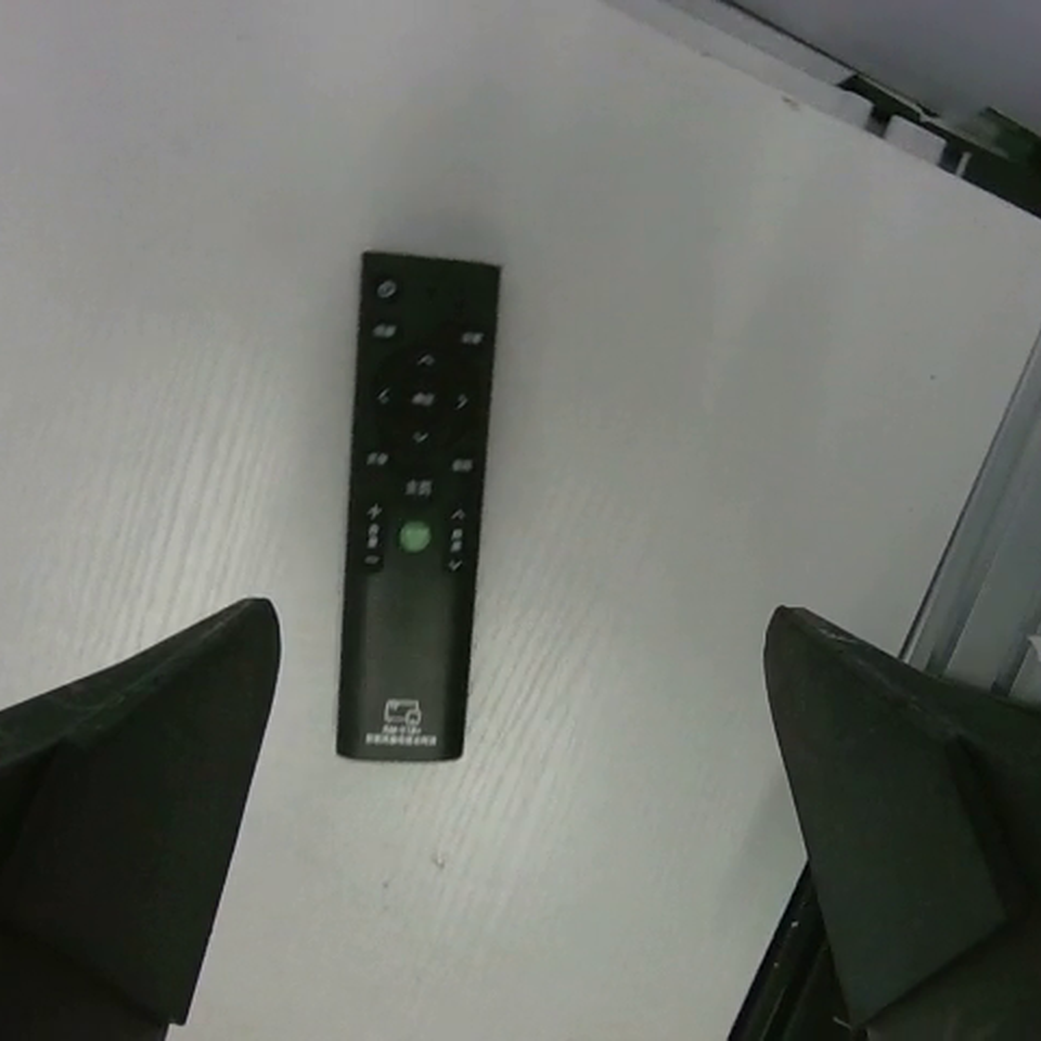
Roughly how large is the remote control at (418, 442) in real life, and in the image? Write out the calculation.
Actual size ≈ 14.8 cm
Edge pixels: (398, 759), (431, 259)
Apparent size = √((431 − 398)² + (759 − 259)²) = 501 px
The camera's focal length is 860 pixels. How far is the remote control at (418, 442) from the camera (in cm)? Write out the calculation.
Depth = focal length × actual size ÷ apparent size = 860 × 14.8 ÷ 501 = 25.4 cm
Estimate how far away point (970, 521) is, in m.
0.296
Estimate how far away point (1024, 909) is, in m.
0.071
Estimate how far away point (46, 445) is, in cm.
24.1
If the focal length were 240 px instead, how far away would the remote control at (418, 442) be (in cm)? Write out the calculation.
Depth = focal length × actual size ÷ apparent size = 240 × 14.8 ÷ 501 = 7.1 cm
